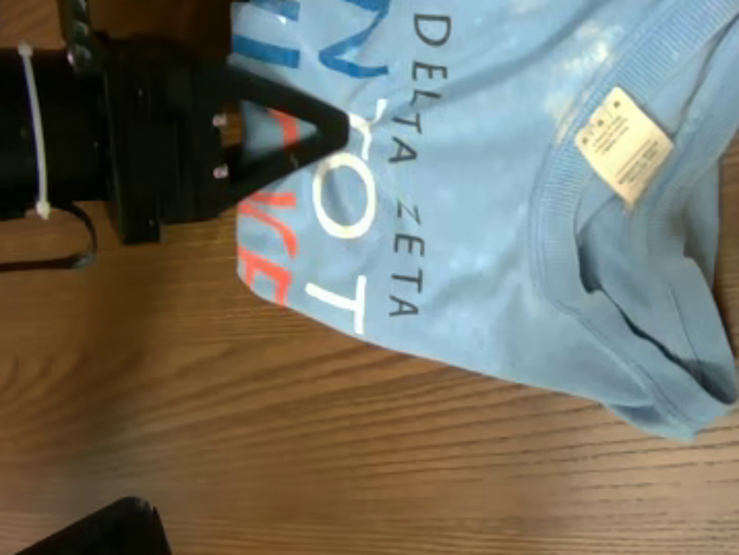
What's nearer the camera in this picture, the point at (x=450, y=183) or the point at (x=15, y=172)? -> The point at (x=15, y=172)
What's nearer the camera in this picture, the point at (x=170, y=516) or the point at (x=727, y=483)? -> The point at (x=727, y=483)
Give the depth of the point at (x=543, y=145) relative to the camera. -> 273 mm
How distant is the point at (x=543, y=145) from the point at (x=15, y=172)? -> 195 mm
